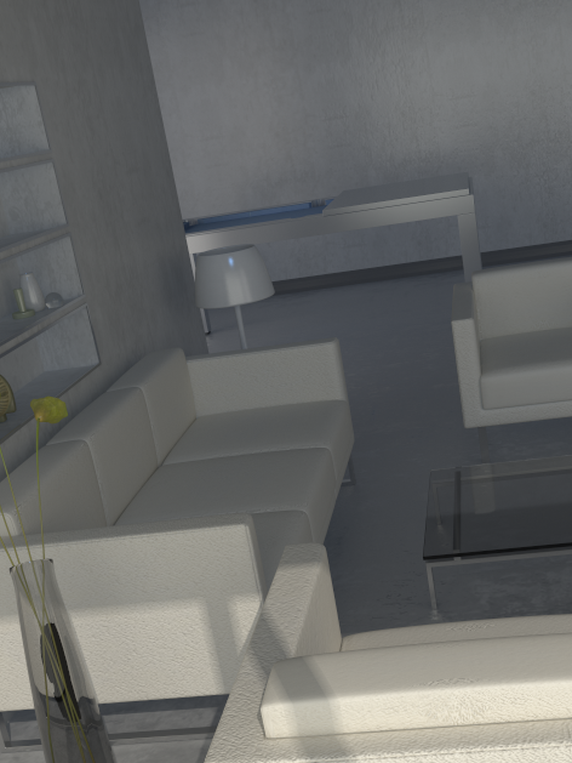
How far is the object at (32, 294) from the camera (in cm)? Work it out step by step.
Edge pixels: (28, 272), (36, 312)
Physical size ≈ 13.7 cm
Apparent size = √((36 - 28)² + (312 - 272)²) = 41 px
Focal length ≈ 1070 px
Depth = focal length × physical size / apparent size = 1070 × 13.7 / 41 = 357.5 cm
